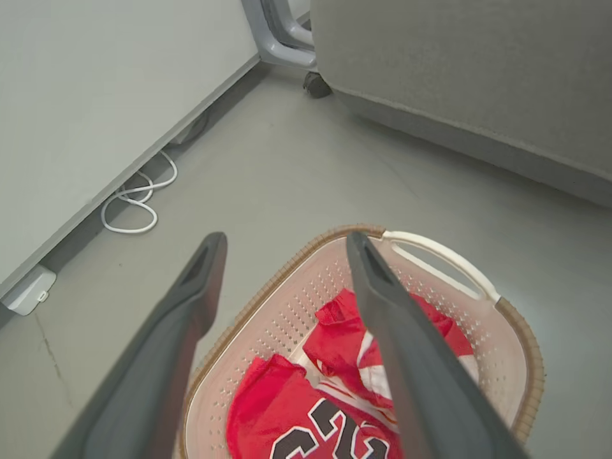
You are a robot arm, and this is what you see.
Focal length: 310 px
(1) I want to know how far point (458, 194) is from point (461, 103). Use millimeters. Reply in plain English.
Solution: The 3D distance between point (458, 194) and point (461, 103) comes to 165 mm.
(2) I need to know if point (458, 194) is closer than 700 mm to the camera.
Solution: yes
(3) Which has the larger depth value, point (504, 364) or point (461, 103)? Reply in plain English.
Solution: Out of point (504, 364) and point (461, 103), the one further from the camera is point (461, 103).
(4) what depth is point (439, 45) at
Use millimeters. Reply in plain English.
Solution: From the look of it, point (439, 45) is 352 mm from the camera.
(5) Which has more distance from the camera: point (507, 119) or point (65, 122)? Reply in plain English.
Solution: Ranking point (65, 122) and point (507, 119) by depth, the farther comes out as point (65, 122).
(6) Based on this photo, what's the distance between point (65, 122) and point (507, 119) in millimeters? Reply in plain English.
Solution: The distance of point (65, 122) from point (507, 119) is about 647 mm.
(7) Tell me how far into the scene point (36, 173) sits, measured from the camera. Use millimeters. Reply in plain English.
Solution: From the viewpoint of this photo, point (36, 173) is 485 mm away.
